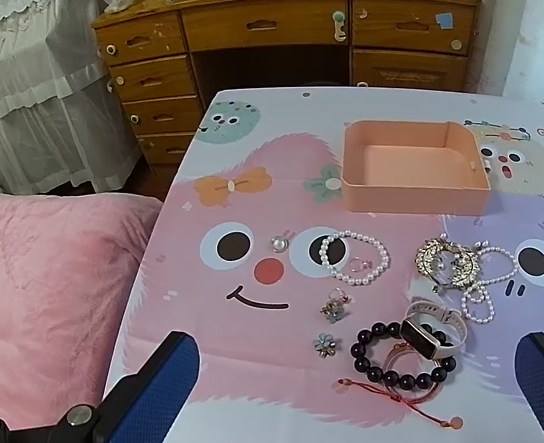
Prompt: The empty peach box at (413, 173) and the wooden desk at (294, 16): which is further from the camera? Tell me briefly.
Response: Looks like the wooden desk.

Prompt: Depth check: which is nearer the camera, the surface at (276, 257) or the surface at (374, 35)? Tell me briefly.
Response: The surface at (276, 257) is nearer.

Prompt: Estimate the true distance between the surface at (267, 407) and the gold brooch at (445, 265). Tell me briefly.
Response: That's roughly 0.244 meters.

